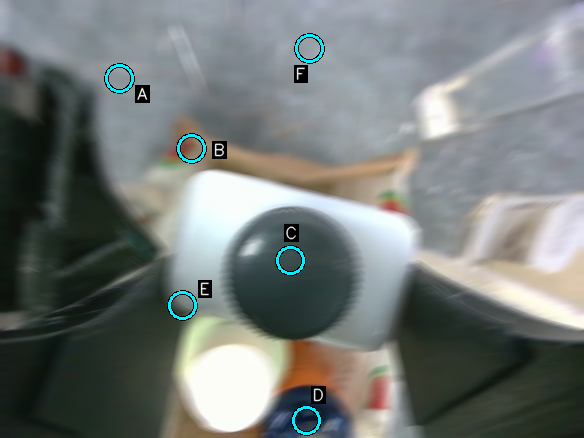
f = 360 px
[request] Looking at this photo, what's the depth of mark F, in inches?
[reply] 13.4 inches.
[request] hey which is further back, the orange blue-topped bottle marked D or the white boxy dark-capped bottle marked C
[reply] The orange blue-topped bottle.
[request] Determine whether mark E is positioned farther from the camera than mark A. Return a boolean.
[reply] False
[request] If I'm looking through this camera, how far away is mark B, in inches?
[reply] 7.4 inches.
